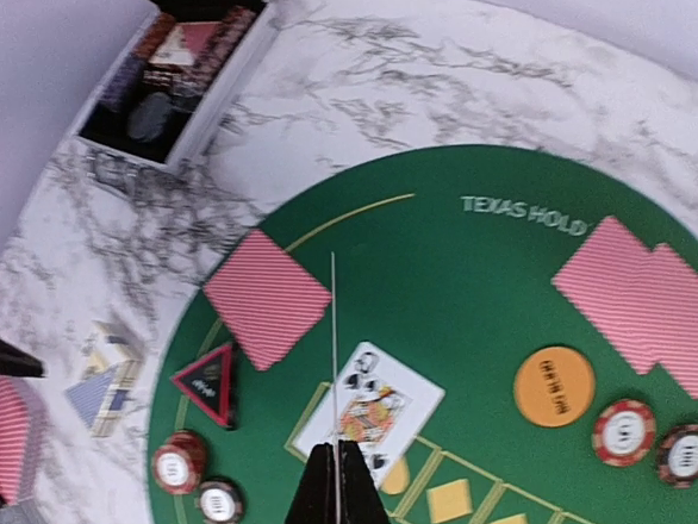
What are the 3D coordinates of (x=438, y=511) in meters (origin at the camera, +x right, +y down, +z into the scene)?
(0.058, 0.156, 0.222)

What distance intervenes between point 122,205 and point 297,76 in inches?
8.98

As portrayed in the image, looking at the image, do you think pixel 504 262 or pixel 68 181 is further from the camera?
pixel 68 181

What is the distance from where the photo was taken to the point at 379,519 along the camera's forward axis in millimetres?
63

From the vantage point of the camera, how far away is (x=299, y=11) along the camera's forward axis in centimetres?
38.8

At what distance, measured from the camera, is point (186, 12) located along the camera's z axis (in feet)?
1.39

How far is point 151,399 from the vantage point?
12.21 inches

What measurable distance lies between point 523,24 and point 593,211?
184 mm

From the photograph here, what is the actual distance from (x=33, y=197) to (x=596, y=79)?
2.290 ft

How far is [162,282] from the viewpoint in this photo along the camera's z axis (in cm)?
34.2

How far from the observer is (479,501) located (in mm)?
216

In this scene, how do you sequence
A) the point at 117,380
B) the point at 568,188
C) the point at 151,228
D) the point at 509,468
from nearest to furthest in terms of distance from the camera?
1. the point at 509,468
2. the point at 568,188
3. the point at 117,380
4. the point at 151,228

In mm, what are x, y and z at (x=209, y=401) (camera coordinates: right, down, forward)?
(-103, 104, 281)

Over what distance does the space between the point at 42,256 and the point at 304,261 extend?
38.3cm

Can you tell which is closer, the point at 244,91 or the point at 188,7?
the point at 244,91

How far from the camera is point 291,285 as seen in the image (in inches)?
11.67

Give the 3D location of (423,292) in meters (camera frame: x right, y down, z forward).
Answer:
(0.049, 0.020, 0.265)

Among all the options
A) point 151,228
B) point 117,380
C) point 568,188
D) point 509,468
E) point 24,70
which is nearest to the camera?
point 509,468

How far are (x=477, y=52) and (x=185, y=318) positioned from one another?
0.33 m

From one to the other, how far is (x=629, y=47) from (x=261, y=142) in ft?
1.12

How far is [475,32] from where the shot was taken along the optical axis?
311 millimetres

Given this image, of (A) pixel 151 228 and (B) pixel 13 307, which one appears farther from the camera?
(B) pixel 13 307

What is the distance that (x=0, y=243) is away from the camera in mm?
488
